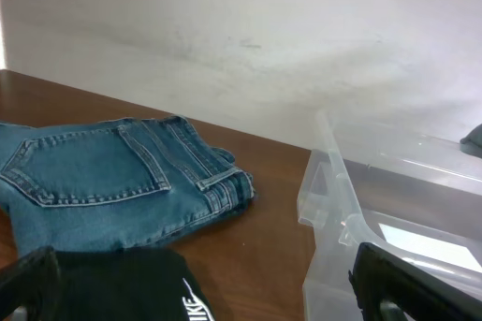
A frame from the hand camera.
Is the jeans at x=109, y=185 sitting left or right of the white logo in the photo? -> left
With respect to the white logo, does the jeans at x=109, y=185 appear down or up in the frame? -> up
